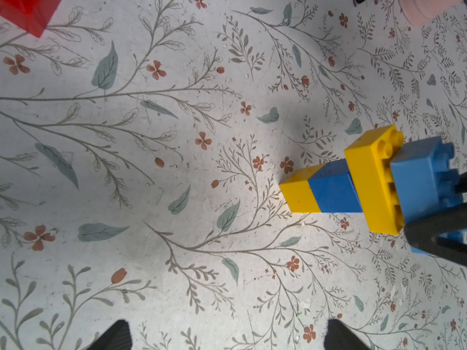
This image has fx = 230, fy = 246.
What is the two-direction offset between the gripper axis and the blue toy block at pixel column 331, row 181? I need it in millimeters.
Right by 81 millimeters, up by 23 millimeters
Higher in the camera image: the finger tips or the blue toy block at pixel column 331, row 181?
The blue toy block at pixel column 331, row 181
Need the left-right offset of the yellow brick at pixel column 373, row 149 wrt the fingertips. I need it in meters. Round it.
Right by 0.08 meters
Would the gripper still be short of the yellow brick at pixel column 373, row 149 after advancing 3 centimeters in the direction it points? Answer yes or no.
Yes
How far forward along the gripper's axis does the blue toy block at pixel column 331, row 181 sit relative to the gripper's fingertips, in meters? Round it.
Approx. 0.10 meters
